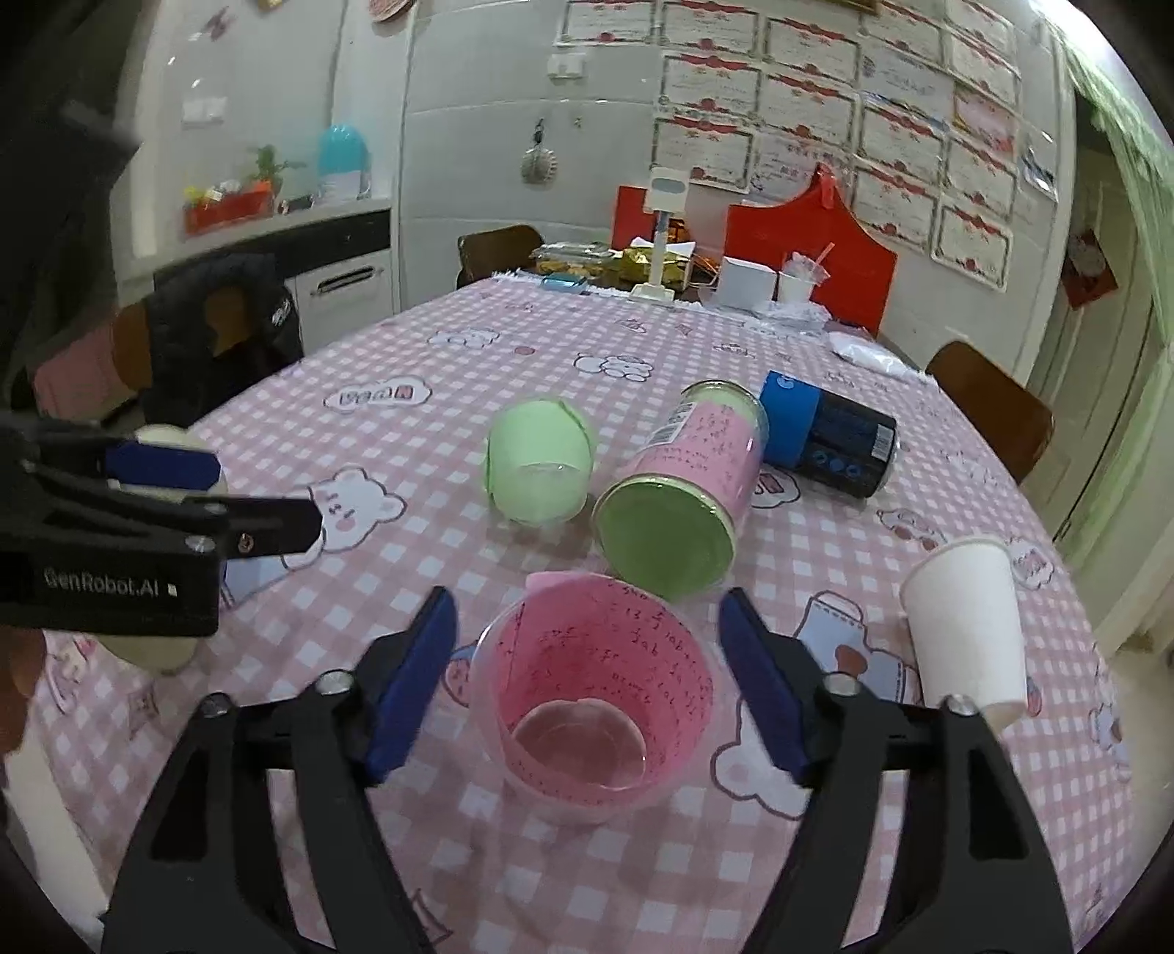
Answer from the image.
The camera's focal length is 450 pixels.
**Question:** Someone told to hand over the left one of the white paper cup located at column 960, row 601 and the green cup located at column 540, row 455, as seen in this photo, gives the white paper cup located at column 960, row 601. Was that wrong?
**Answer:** yes

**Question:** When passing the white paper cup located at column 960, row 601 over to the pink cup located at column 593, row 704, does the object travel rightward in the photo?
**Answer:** no

